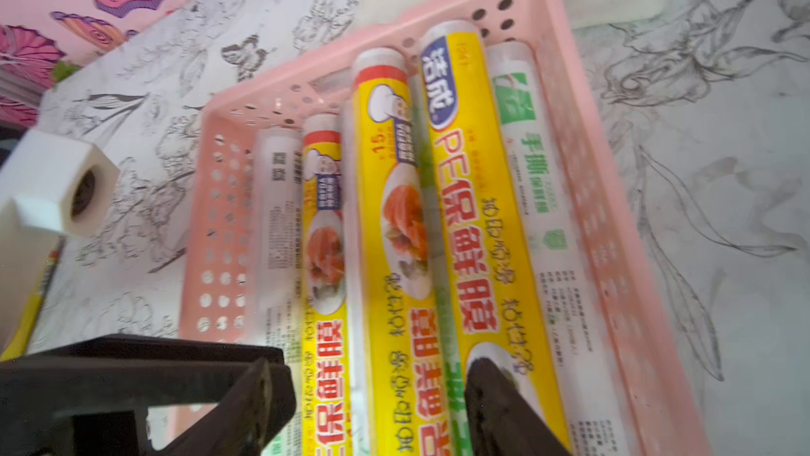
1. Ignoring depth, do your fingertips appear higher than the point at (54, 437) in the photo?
Yes.
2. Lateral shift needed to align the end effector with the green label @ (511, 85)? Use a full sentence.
The left-right offset of the green label @ (511, 85) with respect to the end effector is 8.3cm to the right.
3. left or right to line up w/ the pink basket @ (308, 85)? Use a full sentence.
The lateral correction needed for the pink basket is to the left.
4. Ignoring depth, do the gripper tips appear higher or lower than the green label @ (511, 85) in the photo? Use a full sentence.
The gripper tips are lower in the photo.
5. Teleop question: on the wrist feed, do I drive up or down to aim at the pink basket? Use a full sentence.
From the wrist cam's viewpoint, getting the tool on the pink basket means going up.
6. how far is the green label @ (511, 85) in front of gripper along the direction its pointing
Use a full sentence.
Projected onto the approach axis, the distance from the fingertips to the green label @ (511, 85) comes to 14.2cm.
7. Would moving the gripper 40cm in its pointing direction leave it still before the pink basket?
no
